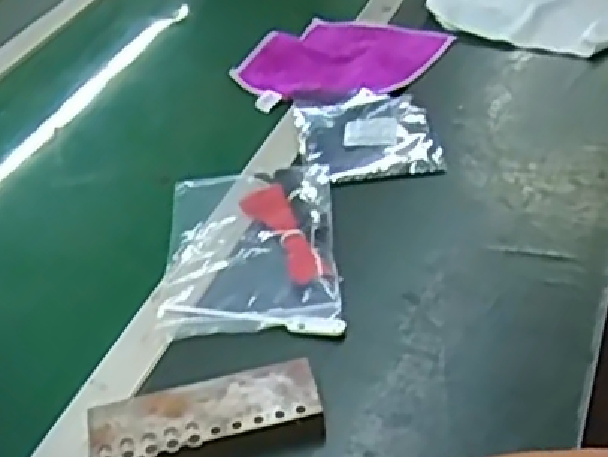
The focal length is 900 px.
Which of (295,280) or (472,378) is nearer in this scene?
(472,378)

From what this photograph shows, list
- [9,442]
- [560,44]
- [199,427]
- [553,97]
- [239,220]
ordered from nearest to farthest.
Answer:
1. [199,427]
2. [9,442]
3. [239,220]
4. [553,97]
5. [560,44]

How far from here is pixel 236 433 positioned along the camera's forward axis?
0.567 m

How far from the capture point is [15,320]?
0.729 meters

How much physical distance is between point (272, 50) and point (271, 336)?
37.5cm

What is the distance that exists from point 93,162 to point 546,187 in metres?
0.416

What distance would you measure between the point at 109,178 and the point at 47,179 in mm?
65

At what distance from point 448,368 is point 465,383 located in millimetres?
19

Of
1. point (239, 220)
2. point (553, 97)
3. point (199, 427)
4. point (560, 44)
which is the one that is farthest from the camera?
point (560, 44)

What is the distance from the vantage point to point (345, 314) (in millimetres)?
657

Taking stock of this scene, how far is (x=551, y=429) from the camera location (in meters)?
0.563

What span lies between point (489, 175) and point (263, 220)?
7.69 inches

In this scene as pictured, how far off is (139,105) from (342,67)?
20.8 cm

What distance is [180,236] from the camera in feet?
2.469

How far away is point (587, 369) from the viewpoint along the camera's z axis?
59.7 centimetres

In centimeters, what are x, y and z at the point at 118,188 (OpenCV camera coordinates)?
(-16.8, -3.6, 81.7)

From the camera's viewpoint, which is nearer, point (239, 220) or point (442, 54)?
point (239, 220)

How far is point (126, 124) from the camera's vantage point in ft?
2.913

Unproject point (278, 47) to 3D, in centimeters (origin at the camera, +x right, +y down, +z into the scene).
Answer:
(-2.6, -18.6, 92.3)

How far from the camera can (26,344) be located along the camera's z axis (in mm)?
715

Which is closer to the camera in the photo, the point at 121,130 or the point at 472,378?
the point at 472,378

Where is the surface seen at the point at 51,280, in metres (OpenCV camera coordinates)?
(-0.208, 0.043, 0.742)

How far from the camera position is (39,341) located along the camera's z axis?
71.3cm
